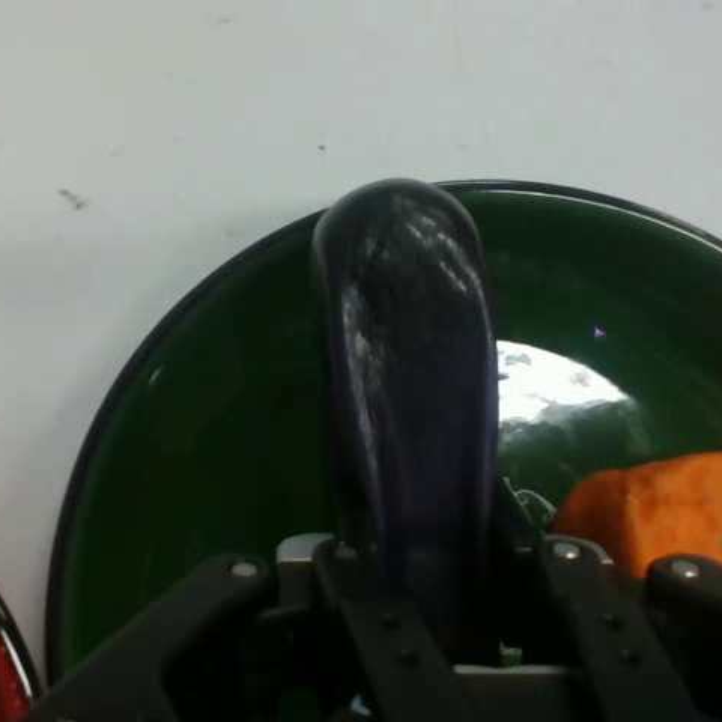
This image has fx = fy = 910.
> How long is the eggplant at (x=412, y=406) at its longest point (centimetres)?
approx. 7.9 centimetres
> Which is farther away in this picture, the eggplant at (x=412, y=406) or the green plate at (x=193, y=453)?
the green plate
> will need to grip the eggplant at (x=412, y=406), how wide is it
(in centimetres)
approx. 2.8 centimetres
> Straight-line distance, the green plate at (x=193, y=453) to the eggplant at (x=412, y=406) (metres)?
approx. 0.108 metres
